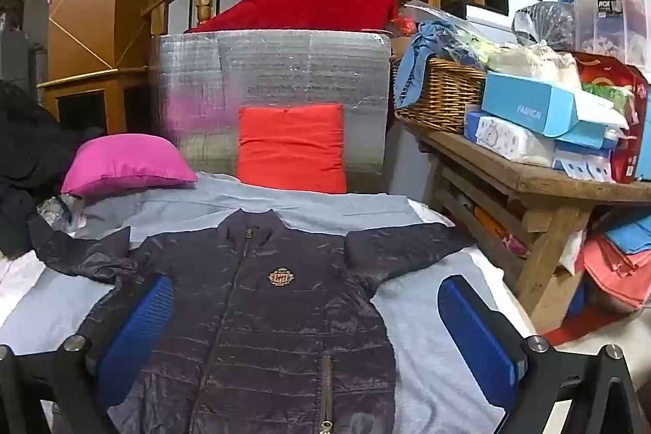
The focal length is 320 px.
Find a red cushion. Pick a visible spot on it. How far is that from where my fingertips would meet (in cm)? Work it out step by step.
Where the fingertips would meet: pixel (305, 267), depth ≈ 12.9 cm
Red cushion: pixel (290, 149), depth ≈ 117.6 cm
Forward = object depth - fingertip depth = 117.6 - 12.9 = 104.7 cm
Right of the fingertips ≈ -4.5 cm
Down from the fingertips ≈ -15.0 cm
Distance = √(forward² + right² + down²) = √(104.7² + (-4.5)² + (-15.0)²) = 105.9 cm
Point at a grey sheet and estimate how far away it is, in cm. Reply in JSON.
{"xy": [439, 401], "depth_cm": 34.4}
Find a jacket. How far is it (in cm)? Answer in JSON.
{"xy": [267, 380], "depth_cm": 37.1}
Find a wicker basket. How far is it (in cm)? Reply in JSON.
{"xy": [453, 86], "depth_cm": 83.0}
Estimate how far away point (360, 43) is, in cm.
115.7
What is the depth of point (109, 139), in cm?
85.9
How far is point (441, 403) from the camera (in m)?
0.339
